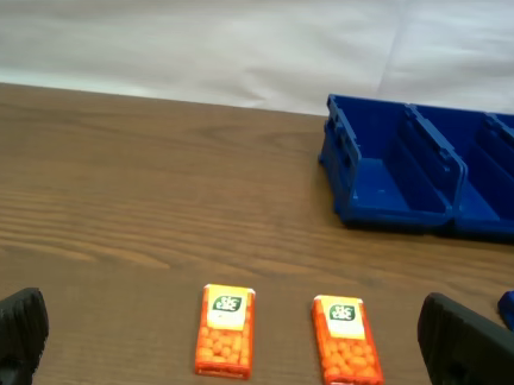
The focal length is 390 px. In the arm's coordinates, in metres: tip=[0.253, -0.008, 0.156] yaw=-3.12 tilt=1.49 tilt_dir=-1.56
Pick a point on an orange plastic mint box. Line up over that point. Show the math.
Orange plastic mint box: pixel (226, 328)
Going straight down, the gripper lands: below the image
Error right in the image ≈ 0.009 m
Error up in the image ≈ 0.105 m
Image right, in the arm's axes = (cos(yaw), sin(yaw)) = (cos(-3.12), sin(-3.12)) = (-1.000, -0.022)
Image up, in the arm's axes = (-sin(yaw), cos(yaw)) = (0.022, -1.000)
Move = error right * image right + error up * image up = 0.009 * (-1.000, -0.022) + 0.105 * (0.022, -1.000) = (-0.007, -0.105) m
New position = tip + move = (0.253, -0.008) + (-0.007, -0.105) = (0.246, -0.113) m
Distance to move = sqrt((-0.007)^2 + (-0.105)^2) = 0.105 m
Lined up before the move (within 0.02 m)? 0.105 >= 0.02, so no
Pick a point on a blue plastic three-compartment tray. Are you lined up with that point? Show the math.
Blue plastic three-compartment tray: pixel (464, 172)
Going straight down, the gripper lands: below the image
Error right in the image ≈ 0.207 m
Error up in the image ≈ 0.239 m
Image right, in the arm's axes = (cos(yaw), sin(yaw)) = (cos(-3.12), sin(-3.12)) = (-1.000, -0.022)
Image up, in the arm's axes = (-sin(yaw), cos(yaw)) = (0.022, -1.000)
Move = error right * image right + error up * image up = 0.207 * (-1.000, -0.022) + 0.239 * (0.022, -1.000) = (-0.202, -0.244) m
New position = tip + move = (0.253, -0.008) + (-0.202, -0.244) = (0.051, -0.252) m
Distance to move = sqrt((-0.202)^2 + (-0.244)^2) = 0.317 m
Lined up (within 0.02 m)? 0.317 >= 0.02, so no
